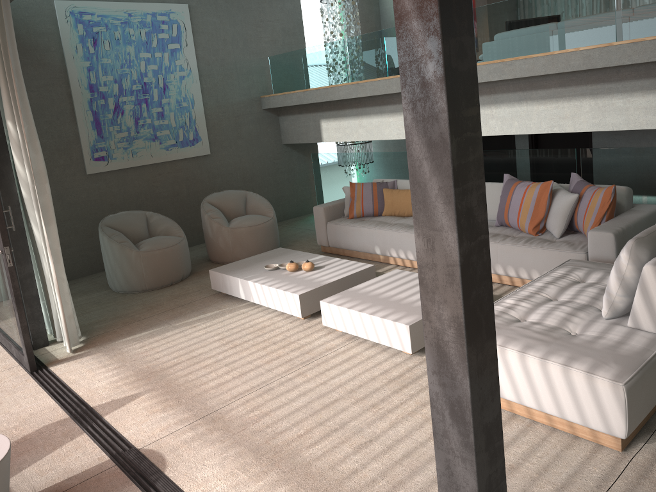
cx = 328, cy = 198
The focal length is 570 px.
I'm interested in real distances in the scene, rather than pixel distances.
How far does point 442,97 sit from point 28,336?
415 centimetres

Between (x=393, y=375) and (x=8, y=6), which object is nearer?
(x=393, y=375)

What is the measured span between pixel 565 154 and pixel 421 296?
17.4ft

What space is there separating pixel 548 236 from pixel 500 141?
3.42m

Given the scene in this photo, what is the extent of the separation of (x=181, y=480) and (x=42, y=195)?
2.66 meters

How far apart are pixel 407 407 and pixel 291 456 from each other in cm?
73

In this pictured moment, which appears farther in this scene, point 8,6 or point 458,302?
point 8,6

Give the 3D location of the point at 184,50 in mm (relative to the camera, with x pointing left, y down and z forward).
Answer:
(1941, -2000, 7674)

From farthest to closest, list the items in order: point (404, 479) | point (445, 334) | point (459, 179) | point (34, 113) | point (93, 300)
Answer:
point (34, 113) → point (93, 300) → point (404, 479) → point (445, 334) → point (459, 179)

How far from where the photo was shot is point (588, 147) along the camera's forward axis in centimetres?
715

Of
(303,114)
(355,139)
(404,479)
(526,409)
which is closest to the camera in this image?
(404,479)

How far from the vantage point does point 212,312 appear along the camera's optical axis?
5.16 m

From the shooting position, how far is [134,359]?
4.31 m

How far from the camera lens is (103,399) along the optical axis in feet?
12.3

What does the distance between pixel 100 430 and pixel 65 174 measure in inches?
165

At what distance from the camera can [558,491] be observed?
7.96 feet

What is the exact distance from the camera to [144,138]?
7356 mm

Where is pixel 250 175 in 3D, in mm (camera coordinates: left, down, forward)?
(1170, -340, 8507)

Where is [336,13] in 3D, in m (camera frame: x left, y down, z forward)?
(-0.12, -2.87, 8.80)

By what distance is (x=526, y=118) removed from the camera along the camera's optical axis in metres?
5.76

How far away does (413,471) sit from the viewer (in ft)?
8.74

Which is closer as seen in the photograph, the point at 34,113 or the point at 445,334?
the point at 445,334

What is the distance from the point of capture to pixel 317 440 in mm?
3001
